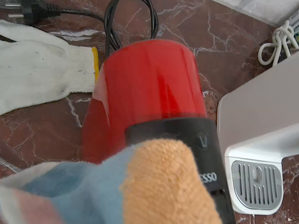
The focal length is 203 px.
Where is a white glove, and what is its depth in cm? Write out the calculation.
Location: (8, 75)
Opposite edges: (1, 19), (24, 106)
Span in pixels = √((24 - 1)² + (106 - 19)²) = 90 px
Physical span ≈ 12.8 cm
Distance = focal length · physical span / span in pixels = 203 · 12.8 / 90 = 28.9 cm
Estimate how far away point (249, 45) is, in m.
0.455
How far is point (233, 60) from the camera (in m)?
0.429
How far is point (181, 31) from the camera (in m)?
0.405
